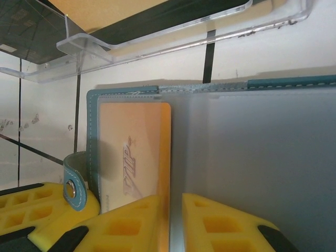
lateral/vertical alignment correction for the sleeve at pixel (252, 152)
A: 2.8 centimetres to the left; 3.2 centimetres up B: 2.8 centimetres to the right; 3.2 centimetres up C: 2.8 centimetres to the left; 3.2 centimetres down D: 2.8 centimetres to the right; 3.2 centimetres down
B
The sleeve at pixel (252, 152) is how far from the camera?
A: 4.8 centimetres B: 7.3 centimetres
B
